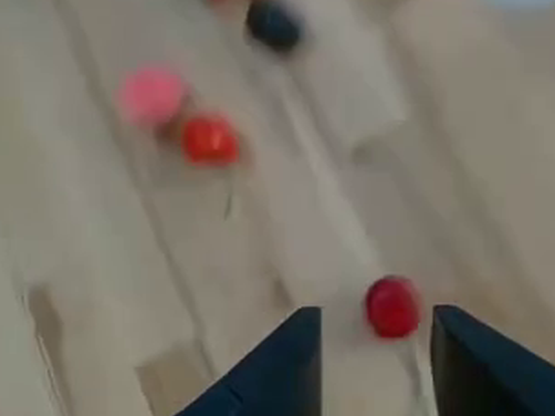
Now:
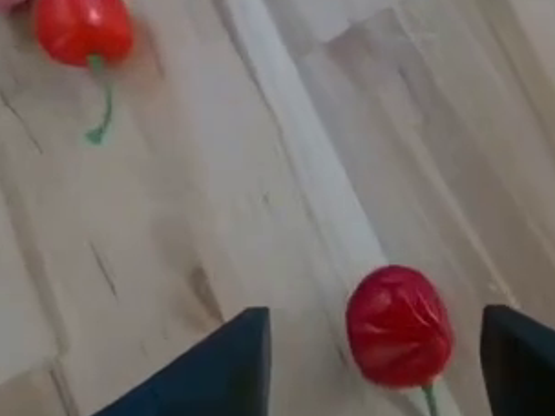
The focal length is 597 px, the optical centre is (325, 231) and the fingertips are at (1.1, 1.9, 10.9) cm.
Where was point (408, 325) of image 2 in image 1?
[400, 307]
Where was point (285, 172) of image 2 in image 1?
[327, 226]
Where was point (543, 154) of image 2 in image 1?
[466, 214]
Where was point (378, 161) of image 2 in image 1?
[380, 219]
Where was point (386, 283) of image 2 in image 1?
[386, 285]
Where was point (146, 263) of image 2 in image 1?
[248, 280]
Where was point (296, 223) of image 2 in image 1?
[334, 253]
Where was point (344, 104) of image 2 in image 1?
[361, 189]
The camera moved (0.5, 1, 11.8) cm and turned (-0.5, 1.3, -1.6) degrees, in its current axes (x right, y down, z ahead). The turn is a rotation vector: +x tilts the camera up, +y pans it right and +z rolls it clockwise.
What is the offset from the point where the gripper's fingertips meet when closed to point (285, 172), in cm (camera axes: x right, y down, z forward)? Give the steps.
Match in image 1: (327, 226)
Lens distortion: small
Corrected for the turn = (327, 226) rotated by (0.5, -1.3, 1.6) degrees = (314, 221)
Parallax in y = 221 − 172 = 49 px
Pixels from centre = 221 − 231 = -10 px
Depth = (focal length × move down − pixels from centre × move ahead) / parallax = (597 × 1 − (-10) × 11.8) / 49 = (597 − (-118)) / 49 = 715 / 49 = 14.6 cm
Right of the camera = (x − centre x) × depth / focal length = (285 − 325) × 14.6 / 597 = -1.0 cm
Down from the camera = (y − centre y) × depth / focal length = (172 − 231) × 14.6 / 597 = -1.4 cm
From the fingertips = (right, down, depth) − fingertips = (-1.0, -1.4, 14.6) − (1.1, 1.9, 10.9) = (-2.1, -3.3, 3.7) cm
Would the fingertips close on that exact spot? no
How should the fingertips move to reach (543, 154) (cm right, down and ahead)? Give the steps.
Match in image 1: (466, 214)
Lens distortion: small
Corrected for the turn = (466, 214) rotated by (0.5, -1.3, 1.6) degrees = (452, 213)
Parallax in x = 452 − 543 = -91 px
Pixels from centre = 452 − 325 = 127 px
Depth = (focal length × move right − pixels from centre × move ahead) / parallax = (597 × 0.5 − 127 × 11.8) / (-91) = (298.5 − 1498.6) / (-91) = -1200.1 / (-91) = 13.2 cm
Right of the camera = (x − centre x) × depth / focal length = (543 − 325) × 13.2 / 597 = 4.8 cm
Down from the camera = (y − centre y) × depth / focal length = (154 − 231) × 13.2 / 597 = -1.7 cm
From the fingertips = (right, down, depth) − fingertips = (4.8, -1.7, 13.2) − (1.1, 1.9, 10.9) = (3.7, -3.6, 2.3) cm
Would the fingertips close on that exact spot? no
